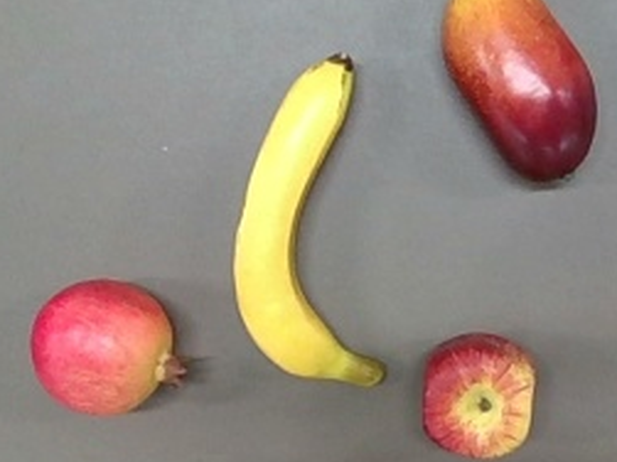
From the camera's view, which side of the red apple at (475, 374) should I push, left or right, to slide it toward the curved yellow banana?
right

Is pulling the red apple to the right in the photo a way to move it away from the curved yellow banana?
yes

